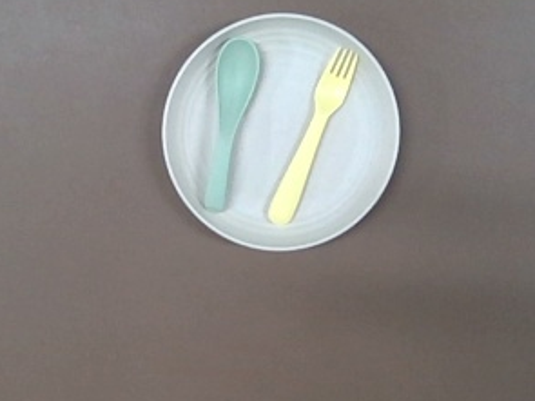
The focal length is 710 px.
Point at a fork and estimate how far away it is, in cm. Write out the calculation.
Location: (334, 82)
Opposite edges: (280, 223), (347, 49)
Size in the image = √((347 − 280)² + (223 − 49)²) = 186 px
Physical size ≈ 16.0 cm
Depth = focal length × physical size / size in the image = 710 × 16.0 / 186 = 61.1 cm
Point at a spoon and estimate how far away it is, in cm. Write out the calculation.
Location: (238, 64)
Opposite edges: (224, 210), (240, 38)
Size in the image = √((240 − 224)² + (210 − 38)²) = 173 px
Physical size ≈ 14.9 cm
Depth = focal length × physical size / size in the image = 710 × 14.9 / 173 = 61.2 cm
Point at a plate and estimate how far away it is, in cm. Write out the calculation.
Location: (354, 164)
Opposite edges: (162, 131), (399, 131)
Size in the image = 399 − 162 = 237 px
Physical size ≈ 20.4 cm
Depth = focal length × physical size / size in the image = 710 × 20.4 / 237 = 61.1 cm
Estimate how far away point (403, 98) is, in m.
0.61
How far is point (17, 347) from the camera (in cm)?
66.0
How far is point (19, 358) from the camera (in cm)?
66.2
